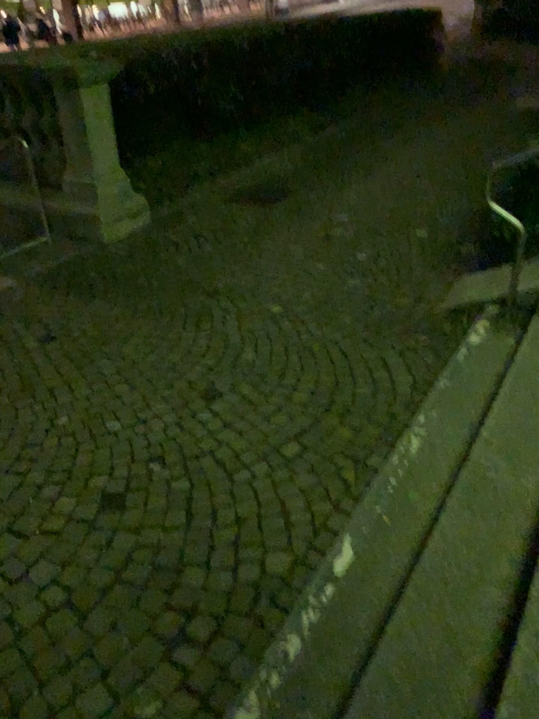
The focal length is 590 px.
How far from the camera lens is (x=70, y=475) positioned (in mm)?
2701

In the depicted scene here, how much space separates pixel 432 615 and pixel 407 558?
0.30 m

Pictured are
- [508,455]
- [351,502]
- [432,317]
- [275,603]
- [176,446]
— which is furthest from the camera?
[432,317]

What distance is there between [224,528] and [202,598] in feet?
1.07

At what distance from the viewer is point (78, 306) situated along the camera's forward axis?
167 inches

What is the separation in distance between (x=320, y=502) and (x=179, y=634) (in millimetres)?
763

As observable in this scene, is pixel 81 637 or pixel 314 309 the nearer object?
pixel 81 637

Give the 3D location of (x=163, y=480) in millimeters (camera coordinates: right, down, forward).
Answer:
(-470, 572, 2641)

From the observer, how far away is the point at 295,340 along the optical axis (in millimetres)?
3664

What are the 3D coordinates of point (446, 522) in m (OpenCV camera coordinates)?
(0.62, 0.60, 2.07)

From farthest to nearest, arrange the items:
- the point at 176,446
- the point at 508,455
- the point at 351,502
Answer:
the point at 176,446, the point at 351,502, the point at 508,455

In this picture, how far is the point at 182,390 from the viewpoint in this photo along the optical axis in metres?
3.26

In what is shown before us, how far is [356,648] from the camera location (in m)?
1.76

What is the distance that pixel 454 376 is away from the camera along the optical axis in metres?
3.12

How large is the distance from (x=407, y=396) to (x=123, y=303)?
217 cm

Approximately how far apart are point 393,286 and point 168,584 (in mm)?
2771

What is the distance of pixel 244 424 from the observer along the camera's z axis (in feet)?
9.79

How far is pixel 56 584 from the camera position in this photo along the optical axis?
7.18 ft

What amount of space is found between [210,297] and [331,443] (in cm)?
176

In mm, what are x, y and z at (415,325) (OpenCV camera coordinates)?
(924, -163, 3725)

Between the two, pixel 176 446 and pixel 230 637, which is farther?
pixel 176 446

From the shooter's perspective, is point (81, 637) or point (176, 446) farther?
point (176, 446)

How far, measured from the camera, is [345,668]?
172 centimetres
